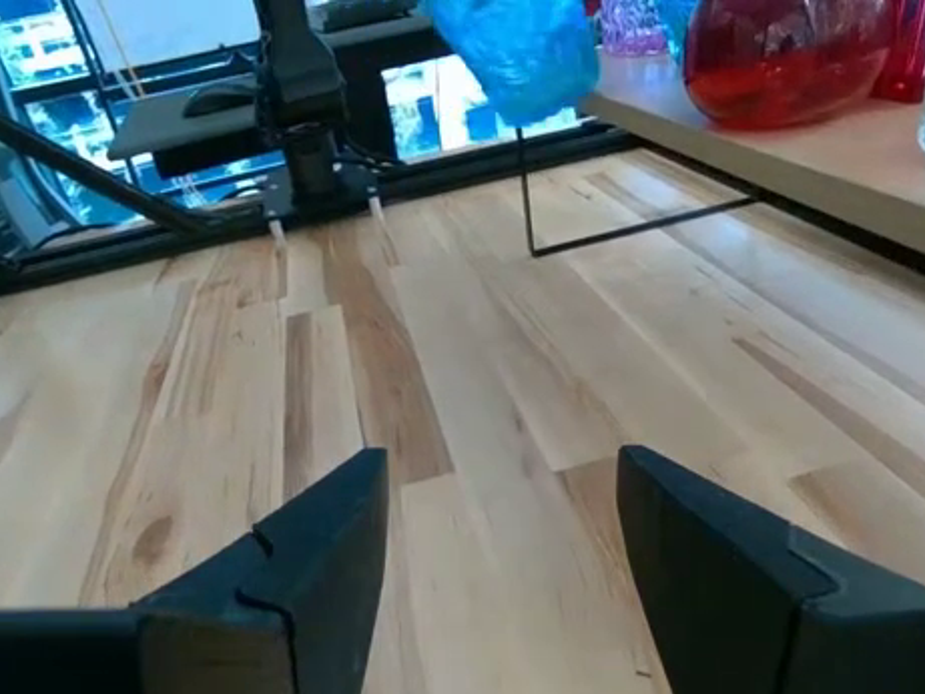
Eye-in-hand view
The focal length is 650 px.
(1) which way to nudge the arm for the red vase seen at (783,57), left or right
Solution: Right.
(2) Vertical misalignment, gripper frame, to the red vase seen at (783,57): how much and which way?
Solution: 75 millimeters up.
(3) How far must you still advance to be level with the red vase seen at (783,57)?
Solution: 140 millimeters.
